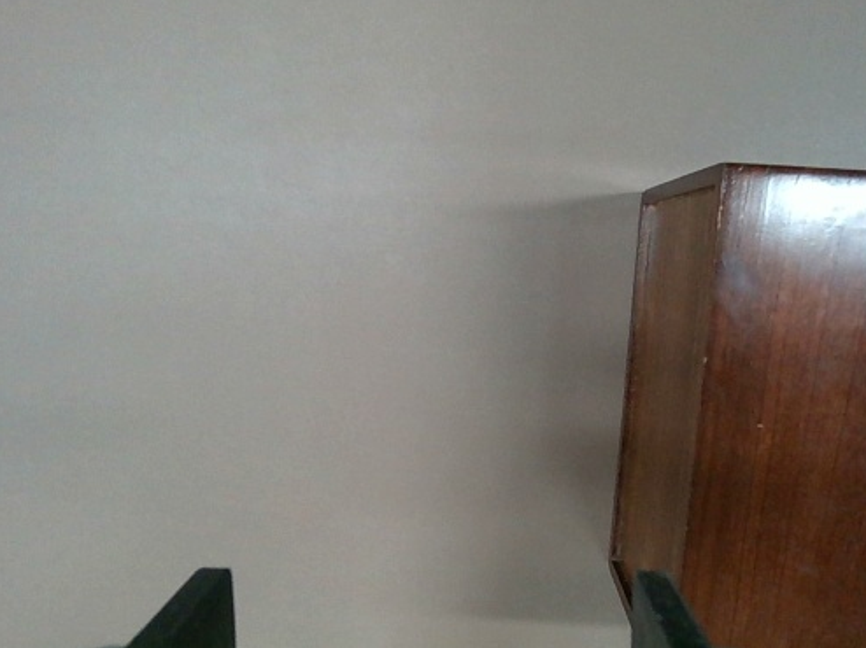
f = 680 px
Left or right of the gripper: the wooden box near (838, 449)? -> right
how far ahead along the gripper direction is the wooden box near (838, 449)
Give it in centimetres. Just the number. -> 23.8
